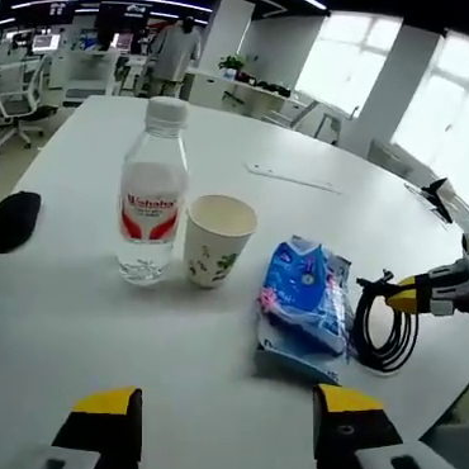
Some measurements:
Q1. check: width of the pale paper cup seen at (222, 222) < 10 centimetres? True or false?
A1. True

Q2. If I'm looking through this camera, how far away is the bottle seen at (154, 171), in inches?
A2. Close to 7.1 inches.

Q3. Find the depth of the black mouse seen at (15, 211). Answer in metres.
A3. Approximately 0.243 metres.

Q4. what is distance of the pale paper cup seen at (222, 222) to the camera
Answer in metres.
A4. Looks like 0.283 metres.

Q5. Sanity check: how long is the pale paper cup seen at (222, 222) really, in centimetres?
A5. I'd say 9.7 centimetres.

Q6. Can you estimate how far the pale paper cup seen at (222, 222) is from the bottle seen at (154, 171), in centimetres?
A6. My estimate is 11.5 centimetres.

